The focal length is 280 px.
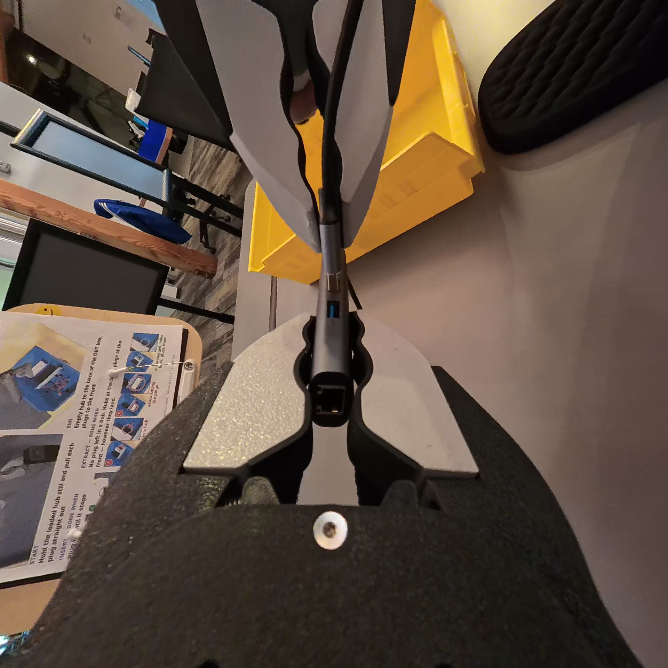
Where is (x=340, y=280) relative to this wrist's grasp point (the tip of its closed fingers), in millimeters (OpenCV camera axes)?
(4, -16, -17)

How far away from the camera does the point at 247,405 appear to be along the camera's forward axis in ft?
0.257

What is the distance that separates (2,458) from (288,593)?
17.52 inches

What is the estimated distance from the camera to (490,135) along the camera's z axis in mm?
270

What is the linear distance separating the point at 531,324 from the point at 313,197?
0.206 meters

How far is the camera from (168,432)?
0.070 meters

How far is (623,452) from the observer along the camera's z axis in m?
0.174

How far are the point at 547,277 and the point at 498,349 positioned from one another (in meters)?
0.067

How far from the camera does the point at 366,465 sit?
0.072 meters

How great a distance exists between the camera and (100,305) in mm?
800

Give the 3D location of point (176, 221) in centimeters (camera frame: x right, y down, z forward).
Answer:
(-169.4, -120.7, 301.6)

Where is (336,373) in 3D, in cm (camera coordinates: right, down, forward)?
(0.1, 1.2, 8.8)

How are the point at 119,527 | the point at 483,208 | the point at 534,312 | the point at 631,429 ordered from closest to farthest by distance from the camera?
the point at 119,527, the point at 631,429, the point at 534,312, the point at 483,208

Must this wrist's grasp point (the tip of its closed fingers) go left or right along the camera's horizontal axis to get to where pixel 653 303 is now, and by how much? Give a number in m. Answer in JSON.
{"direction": "right", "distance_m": 0.205}

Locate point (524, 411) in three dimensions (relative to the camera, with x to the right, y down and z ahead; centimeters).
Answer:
(14.7, 5.9, 21.6)

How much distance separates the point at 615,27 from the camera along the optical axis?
0.207 metres

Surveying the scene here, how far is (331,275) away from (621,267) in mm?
212

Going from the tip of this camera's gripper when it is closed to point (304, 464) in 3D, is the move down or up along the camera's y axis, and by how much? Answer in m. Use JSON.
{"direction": "down", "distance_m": 0.044}

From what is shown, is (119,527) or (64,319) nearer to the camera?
(119,527)

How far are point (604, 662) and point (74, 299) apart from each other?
3.435ft

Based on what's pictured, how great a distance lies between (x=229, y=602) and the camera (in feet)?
0.135

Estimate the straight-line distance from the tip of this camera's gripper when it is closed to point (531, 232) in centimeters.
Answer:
20.9

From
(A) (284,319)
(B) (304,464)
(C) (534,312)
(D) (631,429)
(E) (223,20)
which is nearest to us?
(B) (304,464)

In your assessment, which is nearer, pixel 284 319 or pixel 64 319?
pixel 64 319

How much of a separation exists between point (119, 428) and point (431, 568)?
42.1 cm

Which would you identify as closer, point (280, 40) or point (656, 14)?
point (280, 40)

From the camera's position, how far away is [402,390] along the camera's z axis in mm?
84
